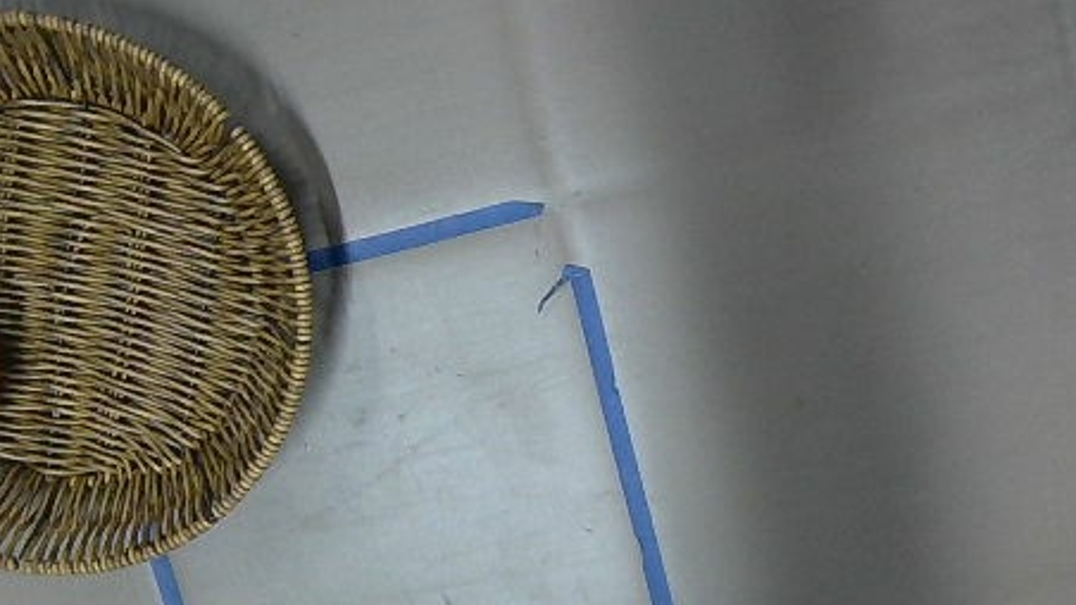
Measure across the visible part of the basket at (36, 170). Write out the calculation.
Actual span: about 24.5 cm
Edges: (71, 22), (71, 572)
Span in the image = 572 - 22 = 550 px
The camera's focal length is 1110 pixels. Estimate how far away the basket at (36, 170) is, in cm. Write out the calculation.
Depth = focal length * actual span / span in the image = 1110 * 24.5 / 550 = 49.4 cm
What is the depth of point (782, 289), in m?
0.52
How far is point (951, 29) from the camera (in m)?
0.49
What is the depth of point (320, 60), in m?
0.49
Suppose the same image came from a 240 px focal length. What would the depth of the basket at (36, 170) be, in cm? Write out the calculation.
Depth = focal length * actual span / span in the image = 240 * 24.5 / 550 = 10.7 cm
